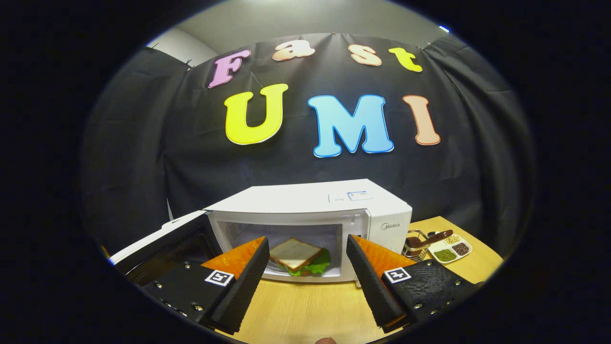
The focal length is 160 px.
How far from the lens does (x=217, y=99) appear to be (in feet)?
2.030

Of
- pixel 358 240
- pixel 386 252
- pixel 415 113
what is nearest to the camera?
pixel 386 252

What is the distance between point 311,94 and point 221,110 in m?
0.453

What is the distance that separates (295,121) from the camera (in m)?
0.608

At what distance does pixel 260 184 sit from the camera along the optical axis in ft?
2.068

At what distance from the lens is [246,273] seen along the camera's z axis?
0.076 m

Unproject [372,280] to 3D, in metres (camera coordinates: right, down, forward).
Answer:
(0.041, 0.076, 0.069)

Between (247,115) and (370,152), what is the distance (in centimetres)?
57.2

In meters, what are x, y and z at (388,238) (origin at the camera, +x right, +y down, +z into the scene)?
(0.133, 0.118, 0.206)

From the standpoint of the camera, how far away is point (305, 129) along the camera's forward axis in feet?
1.991

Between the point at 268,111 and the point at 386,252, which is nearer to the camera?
the point at 386,252

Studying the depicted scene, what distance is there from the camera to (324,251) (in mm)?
348

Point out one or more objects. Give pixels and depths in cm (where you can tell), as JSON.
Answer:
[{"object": "sandwich", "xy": [298, 256], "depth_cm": 31.8}, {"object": "white microwave", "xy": [315, 200]}, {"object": "small wire basket", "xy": [416, 241]}]

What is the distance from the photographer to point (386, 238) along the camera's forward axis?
0.676 ft

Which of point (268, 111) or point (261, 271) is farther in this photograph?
point (268, 111)

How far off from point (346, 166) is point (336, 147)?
0.095 metres

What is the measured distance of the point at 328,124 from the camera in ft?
1.956

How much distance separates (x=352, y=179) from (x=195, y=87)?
111.2 centimetres
